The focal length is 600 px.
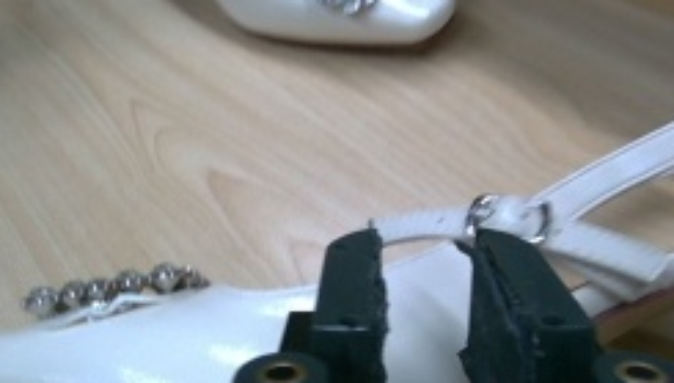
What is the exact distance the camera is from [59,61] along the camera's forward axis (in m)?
0.337

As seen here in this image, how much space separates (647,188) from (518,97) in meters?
0.068

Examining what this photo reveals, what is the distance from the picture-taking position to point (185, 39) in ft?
1.080

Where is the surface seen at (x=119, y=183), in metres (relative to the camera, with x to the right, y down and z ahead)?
(-0.093, -0.003, 0.265)

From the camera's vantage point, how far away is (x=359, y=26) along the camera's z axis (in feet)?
0.884

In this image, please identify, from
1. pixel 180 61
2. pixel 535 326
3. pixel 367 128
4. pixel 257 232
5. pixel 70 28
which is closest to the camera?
pixel 535 326

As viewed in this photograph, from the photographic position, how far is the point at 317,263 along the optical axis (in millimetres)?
218

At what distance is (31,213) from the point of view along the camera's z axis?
0.866 feet

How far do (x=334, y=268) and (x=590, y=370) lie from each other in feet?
0.129

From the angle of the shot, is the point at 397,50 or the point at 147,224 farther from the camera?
the point at 397,50

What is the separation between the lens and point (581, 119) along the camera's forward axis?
0.783 feet

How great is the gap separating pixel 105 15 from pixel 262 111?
144 millimetres

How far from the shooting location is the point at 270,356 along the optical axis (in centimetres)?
7.2

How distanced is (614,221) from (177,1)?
268 mm

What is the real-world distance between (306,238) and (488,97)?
101 mm

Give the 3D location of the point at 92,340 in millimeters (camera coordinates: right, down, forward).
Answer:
(-61, 37, 150)

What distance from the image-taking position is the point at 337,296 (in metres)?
0.082

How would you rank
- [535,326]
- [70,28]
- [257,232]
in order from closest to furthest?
[535,326] → [257,232] → [70,28]

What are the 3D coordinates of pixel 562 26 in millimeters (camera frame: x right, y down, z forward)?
(106, -77, 279)

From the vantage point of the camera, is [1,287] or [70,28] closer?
[1,287]

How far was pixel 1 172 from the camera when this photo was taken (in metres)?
0.286

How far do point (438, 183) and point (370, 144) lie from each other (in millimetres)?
36

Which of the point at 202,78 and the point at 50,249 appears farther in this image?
the point at 202,78
